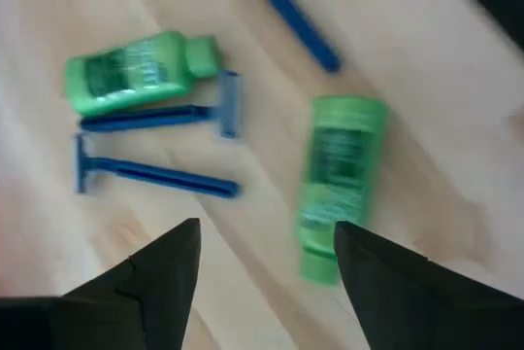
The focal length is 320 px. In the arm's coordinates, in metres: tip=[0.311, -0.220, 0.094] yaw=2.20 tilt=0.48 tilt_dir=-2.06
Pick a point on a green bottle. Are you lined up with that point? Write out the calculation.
Green bottle: pixel (336, 185)
Going straight down, the gripper lands at: (290, 218)
Error right in the picture: about 0.028 m
Error up in the picture: about 0.020 m
Picture right, in the arm's axes = (cos(yaw), sin(yaw)) = (cos(2.20), sin(2.20)) = (-0.589, 0.808)
Picture up, in the arm's axes = (-sin(yaw), cos(yaw)) = (-0.808, -0.589)
Move = error right * picture right + error up * picture up = 0.028 * (-0.589, 0.808) + 0.020 * (-0.808, -0.589) = (-0.033, 0.011) m
Target = tip + move = (0.311, -0.220) + (-0.033, 0.011) = (0.278, -0.209) m
Distance to move = sqrt((-0.033)^2 + 0.011^2) = 0.035 m
Lined up (within 0.02 m)? 0.035 >= 0.02, so no
